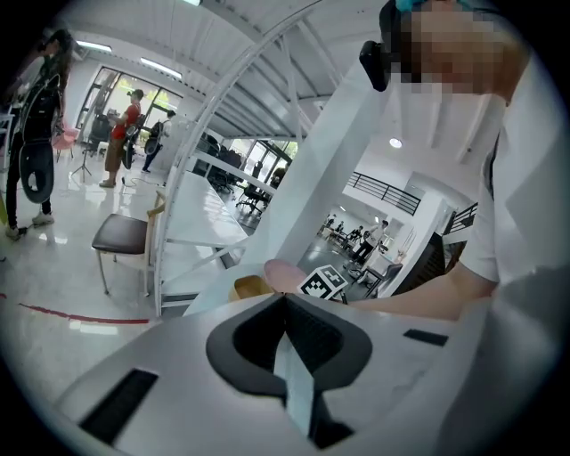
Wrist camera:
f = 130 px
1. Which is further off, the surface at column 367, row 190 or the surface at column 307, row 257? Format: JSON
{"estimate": "surface at column 367, row 190"}
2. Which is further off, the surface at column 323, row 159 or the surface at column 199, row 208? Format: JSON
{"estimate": "surface at column 199, row 208"}
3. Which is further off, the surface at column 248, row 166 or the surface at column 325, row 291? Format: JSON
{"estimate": "surface at column 248, row 166"}
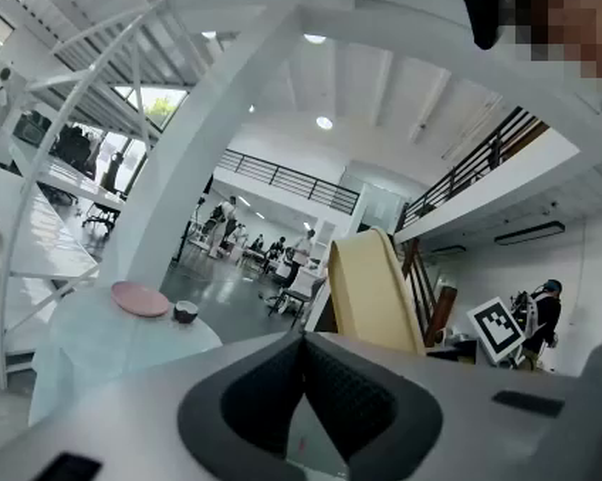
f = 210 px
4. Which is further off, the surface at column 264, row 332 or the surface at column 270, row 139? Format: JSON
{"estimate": "surface at column 270, row 139"}
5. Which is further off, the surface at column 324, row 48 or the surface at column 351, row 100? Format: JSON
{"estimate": "surface at column 351, row 100"}
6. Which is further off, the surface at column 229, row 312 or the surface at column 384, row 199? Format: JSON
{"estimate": "surface at column 384, row 199"}
